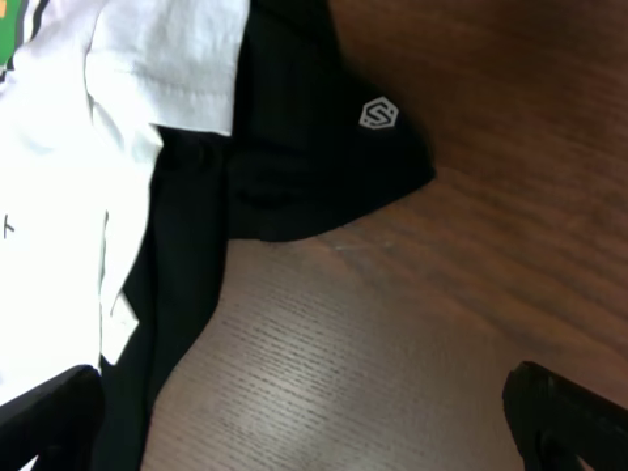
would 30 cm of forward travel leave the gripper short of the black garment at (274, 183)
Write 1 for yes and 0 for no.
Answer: 0
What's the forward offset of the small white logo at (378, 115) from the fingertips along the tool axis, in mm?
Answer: Close to 143 mm.
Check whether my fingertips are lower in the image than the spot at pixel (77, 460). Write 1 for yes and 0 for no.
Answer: 0.
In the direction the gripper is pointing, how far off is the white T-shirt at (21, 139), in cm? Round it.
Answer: Around 15 cm to go.
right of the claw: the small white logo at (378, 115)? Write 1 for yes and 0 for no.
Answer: 1
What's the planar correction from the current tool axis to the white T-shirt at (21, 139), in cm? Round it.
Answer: The alignment correction needed for the white T-shirt at (21, 139) in the tool frame is 15 cm to the left and 2 cm up.
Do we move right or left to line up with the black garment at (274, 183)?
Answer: Left, judging by the image.
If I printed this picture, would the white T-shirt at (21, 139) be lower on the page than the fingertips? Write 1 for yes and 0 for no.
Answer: 0.
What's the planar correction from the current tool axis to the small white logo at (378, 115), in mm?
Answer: The in-plane displacement from the gripper axis to the small white logo at (378, 115) amounts to 36 mm to the right and 33 mm up.
